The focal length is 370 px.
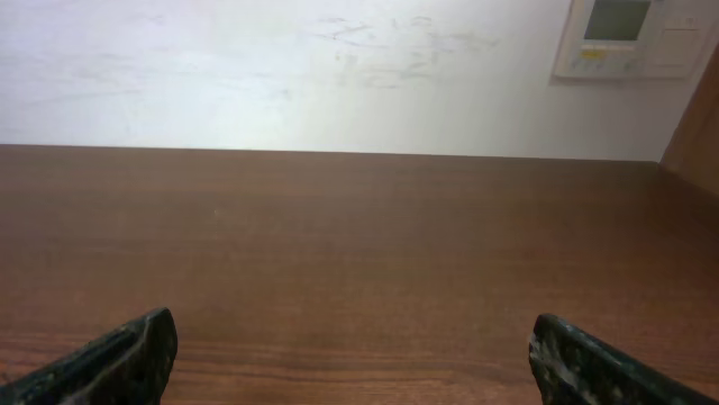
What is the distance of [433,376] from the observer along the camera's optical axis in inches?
10.60

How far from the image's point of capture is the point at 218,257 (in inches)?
14.90

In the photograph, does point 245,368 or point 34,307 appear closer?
point 245,368

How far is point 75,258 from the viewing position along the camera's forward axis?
0.367 m

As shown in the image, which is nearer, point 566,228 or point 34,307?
point 34,307

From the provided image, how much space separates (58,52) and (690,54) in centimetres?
95.1

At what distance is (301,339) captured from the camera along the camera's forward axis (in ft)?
0.964

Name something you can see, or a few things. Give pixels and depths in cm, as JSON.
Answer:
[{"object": "white wall panel", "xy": [629, 36], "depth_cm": 53.3}]

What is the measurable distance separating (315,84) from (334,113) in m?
0.053

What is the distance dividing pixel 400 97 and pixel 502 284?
340mm

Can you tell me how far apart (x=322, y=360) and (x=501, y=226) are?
11.05 inches

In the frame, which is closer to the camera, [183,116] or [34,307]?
[34,307]

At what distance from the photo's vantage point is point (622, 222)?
46.7cm

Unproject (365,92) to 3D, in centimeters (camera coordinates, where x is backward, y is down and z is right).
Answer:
(-57.6, -17.0, 1.4)

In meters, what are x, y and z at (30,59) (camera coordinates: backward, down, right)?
(-0.540, -0.211, -0.486)

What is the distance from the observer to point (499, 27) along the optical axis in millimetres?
533

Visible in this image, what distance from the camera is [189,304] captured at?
1.051 ft

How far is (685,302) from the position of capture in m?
0.346
